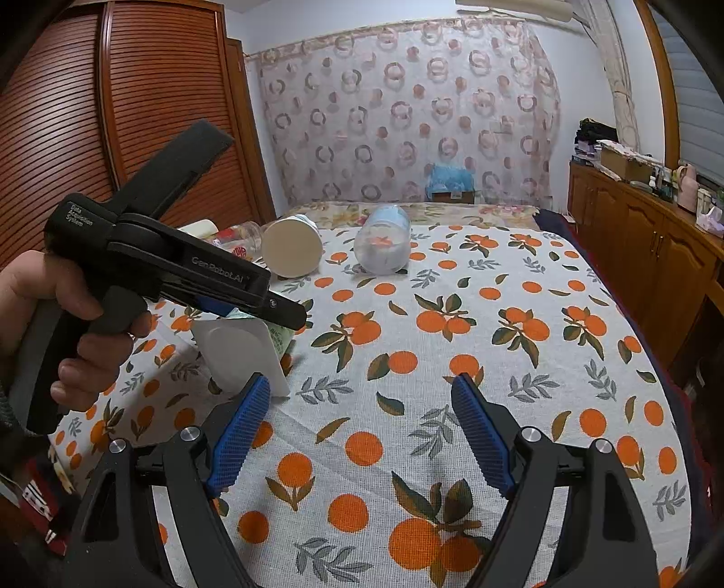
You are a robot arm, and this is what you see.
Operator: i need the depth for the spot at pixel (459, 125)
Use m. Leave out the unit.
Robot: 1.636
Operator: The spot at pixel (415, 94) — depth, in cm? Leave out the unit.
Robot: 157.8
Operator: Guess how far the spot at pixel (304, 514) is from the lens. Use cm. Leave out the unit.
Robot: 11.2
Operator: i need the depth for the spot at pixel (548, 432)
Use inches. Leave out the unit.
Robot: 4.9
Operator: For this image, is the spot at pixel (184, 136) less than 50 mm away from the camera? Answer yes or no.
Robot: No
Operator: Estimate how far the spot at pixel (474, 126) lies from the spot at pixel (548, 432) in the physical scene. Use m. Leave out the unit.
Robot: 2.137
